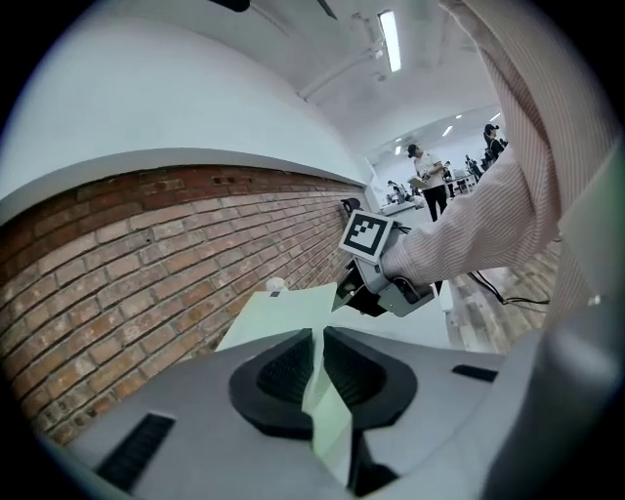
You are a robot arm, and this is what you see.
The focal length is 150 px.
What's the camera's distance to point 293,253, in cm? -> Its depth is about 82.1 centimeters.
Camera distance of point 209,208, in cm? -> It's 50.5 centimeters away.
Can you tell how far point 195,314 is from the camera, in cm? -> 37.6 centimeters or so.
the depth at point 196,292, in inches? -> About 15.8 inches.
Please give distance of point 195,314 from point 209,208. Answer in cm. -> About 40.2 centimeters.
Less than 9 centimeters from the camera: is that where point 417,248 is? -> no
